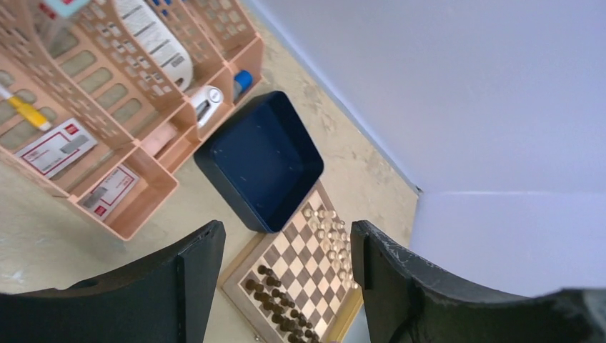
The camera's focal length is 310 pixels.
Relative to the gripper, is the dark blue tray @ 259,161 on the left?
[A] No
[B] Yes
[B]
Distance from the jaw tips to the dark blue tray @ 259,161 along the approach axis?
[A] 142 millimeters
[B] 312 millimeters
[B]
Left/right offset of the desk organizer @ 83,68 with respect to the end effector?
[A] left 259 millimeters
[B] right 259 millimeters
[A]
